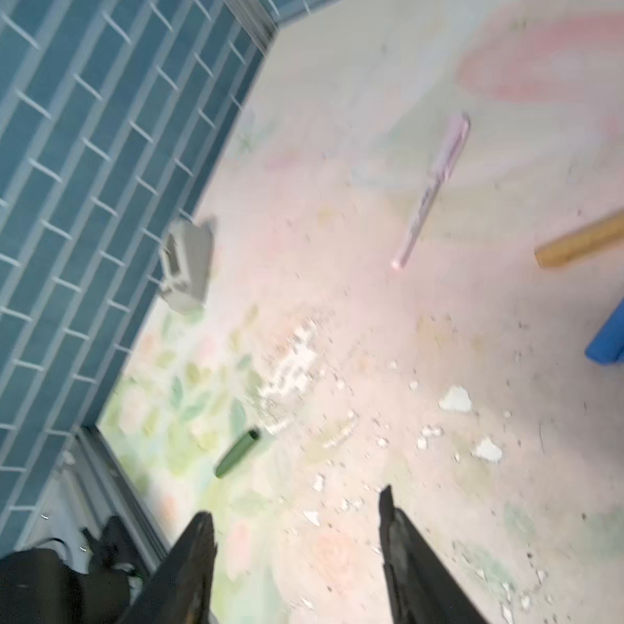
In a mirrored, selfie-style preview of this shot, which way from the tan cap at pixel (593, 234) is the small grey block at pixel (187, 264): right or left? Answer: Right.
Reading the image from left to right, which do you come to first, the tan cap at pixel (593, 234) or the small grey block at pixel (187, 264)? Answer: The small grey block.
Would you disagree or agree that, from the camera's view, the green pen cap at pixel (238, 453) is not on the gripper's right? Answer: Agree.
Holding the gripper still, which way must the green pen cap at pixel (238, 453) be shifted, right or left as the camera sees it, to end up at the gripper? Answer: Right.
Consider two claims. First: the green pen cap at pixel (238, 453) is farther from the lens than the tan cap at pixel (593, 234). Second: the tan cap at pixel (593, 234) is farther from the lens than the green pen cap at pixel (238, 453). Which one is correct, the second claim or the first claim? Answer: The first claim.
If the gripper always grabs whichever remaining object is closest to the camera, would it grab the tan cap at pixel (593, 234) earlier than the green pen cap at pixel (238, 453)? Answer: Yes.
